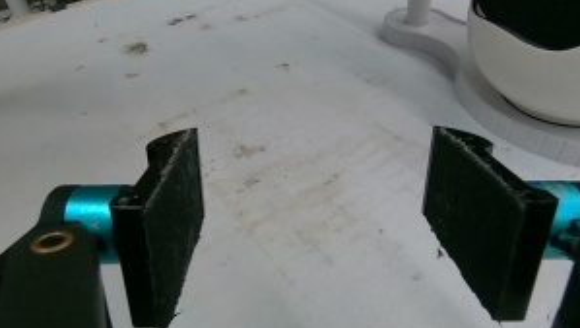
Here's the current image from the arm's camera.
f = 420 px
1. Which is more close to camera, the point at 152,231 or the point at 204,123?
The point at 152,231, by the look of it.
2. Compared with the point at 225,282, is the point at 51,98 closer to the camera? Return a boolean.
false
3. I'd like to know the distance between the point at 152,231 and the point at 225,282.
They're about 5.3 inches apart.
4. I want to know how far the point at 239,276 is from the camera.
8.1 inches from the camera.
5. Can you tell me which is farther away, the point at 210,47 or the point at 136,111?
The point at 210,47 lies farther out.
